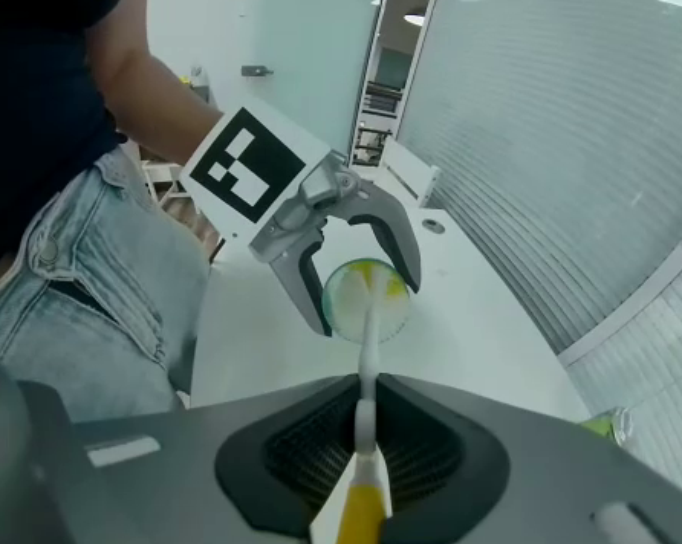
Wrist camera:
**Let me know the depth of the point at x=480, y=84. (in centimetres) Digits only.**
48.7

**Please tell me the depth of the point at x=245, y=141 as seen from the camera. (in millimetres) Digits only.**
117

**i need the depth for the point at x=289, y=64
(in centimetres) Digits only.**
140.1

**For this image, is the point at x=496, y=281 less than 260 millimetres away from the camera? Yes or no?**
no

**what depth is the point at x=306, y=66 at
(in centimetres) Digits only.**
142.8

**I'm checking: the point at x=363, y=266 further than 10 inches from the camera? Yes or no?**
no

